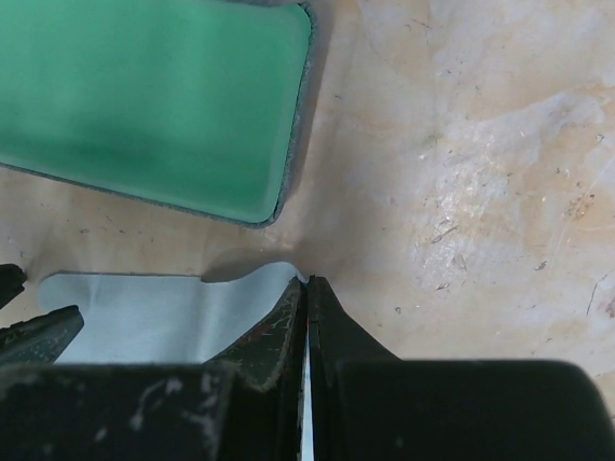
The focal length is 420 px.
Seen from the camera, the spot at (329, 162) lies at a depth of 13.8 centimetres.
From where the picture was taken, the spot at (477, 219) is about 13.7 centimetres away.
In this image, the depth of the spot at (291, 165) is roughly 14.0 centimetres.
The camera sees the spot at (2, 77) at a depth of 14.2 centimetres.
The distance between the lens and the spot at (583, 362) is 14.8 centimetres.
